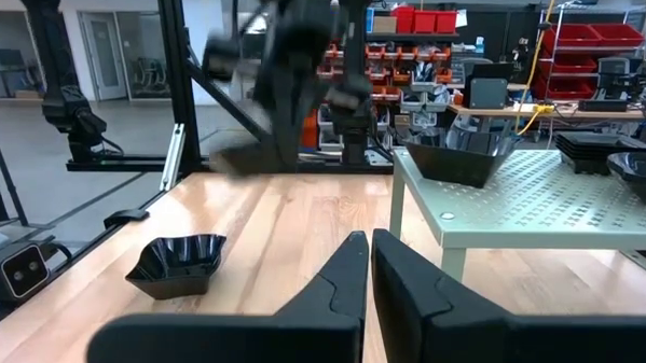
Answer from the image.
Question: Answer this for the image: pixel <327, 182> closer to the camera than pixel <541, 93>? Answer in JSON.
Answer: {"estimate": true}

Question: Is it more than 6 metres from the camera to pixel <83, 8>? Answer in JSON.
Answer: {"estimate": false}

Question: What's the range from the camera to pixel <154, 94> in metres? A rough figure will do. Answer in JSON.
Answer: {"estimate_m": 4.0}

